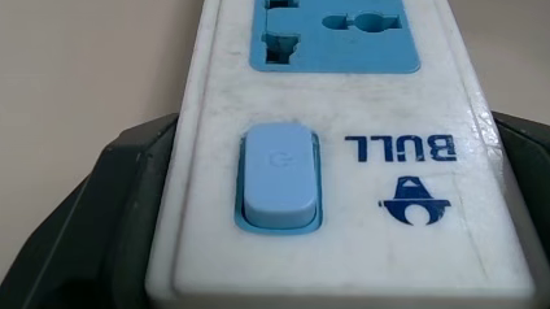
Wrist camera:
(1) camera frame: the location of the power strip at <341, 212> relative to the blue switch at <278, 199>, as left/right, up/down, forward/back distances? No need to be exact.
Solution: Right 1 centimetre, down 0 centimetres, forward 0 centimetres
(2) Is the blue switch too broad to fit between fingers with a 2.8 centimetres opening?
Solution: No
